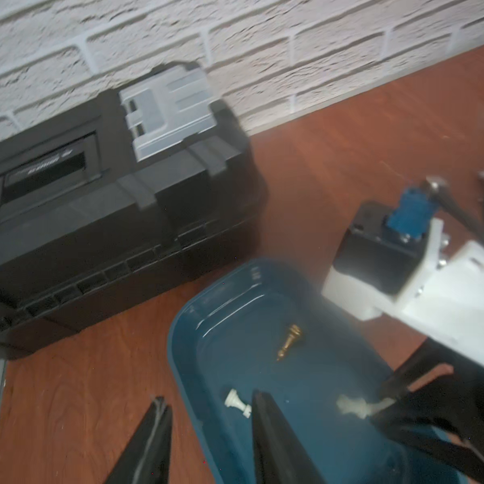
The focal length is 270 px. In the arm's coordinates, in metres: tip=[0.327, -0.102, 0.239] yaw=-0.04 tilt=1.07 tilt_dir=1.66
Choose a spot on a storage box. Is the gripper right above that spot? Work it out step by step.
Storage box: at (91, 212)
Going straight down, the gripper lands at: (264, 425)
Gap right in the image ≈ -0.127 m
Gap up in the image ≈ 0.148 m
Image right, in the arm's axes = (cos(yaw), sin(yaw)) = (cos(-0.04), sin(-0.04)) = (0.999, -0.040)
Image up, in the arm's axes = (-sin(yaw), cos(yaw)) = (0.040, 0.999)
Move = gap right · image right + gap up · image up = -0.127 · (0.999, -0.040) + 0.148 · (0.040, 0.999) = (-0.121, 0.153) m
Target = tip + move = (0.327, -0.102) + (-0.121, 0.153) = (0.206, 0.051) m
Length of the move = √((-0.121)² + 0.153²) = 0.195 m
Lined up (within 0.02 m)? 0.195 ≥ 0.02, so no
